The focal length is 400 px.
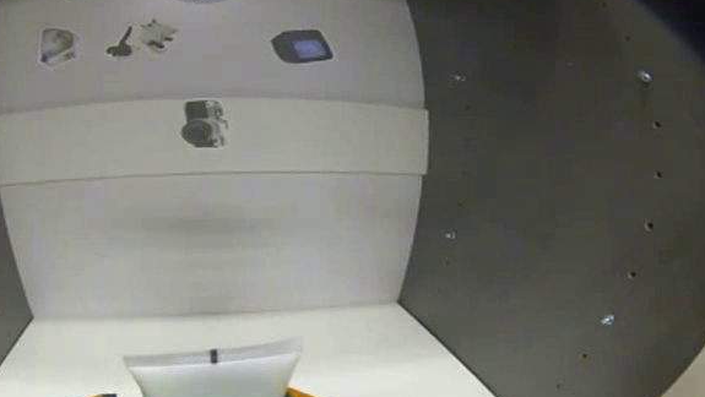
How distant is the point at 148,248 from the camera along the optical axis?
28.8 centimetres

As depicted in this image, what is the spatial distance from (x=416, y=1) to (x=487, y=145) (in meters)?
0.169

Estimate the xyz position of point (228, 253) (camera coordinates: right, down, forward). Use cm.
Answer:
(-10.2, 5.1, 31.7)

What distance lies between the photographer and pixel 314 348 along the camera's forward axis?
0.296 metres

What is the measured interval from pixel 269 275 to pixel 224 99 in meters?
0.172

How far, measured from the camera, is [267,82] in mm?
302

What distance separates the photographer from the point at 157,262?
0.294 meters

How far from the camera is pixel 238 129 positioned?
0.297 meters

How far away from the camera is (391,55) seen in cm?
33.8

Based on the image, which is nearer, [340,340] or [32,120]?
[32,120]

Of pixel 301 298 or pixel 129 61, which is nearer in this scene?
pixel 129 61

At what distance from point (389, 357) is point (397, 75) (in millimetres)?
267

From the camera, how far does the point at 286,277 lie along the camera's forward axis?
34.4cm

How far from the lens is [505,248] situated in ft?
0.903

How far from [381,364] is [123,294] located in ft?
0.744

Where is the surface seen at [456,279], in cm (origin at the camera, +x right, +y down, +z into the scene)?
(9.0, 7.1, 32.3)

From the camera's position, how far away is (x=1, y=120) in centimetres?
21.4

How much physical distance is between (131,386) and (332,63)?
322mm

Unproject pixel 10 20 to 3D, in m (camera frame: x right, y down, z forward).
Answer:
(-0.241, -0.187, 0.206)

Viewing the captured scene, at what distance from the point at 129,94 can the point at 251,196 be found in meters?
0.133
